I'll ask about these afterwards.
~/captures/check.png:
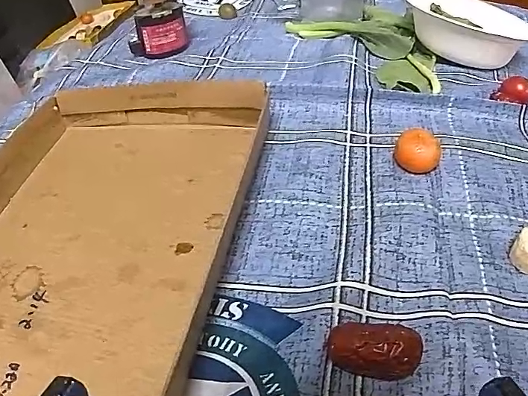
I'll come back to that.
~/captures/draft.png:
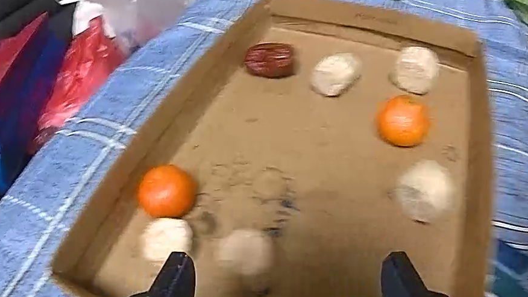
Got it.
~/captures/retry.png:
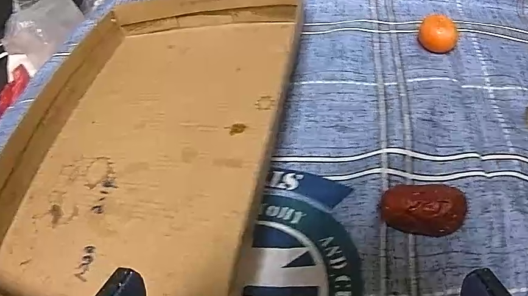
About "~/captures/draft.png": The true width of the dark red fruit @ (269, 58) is 2.9 cm.
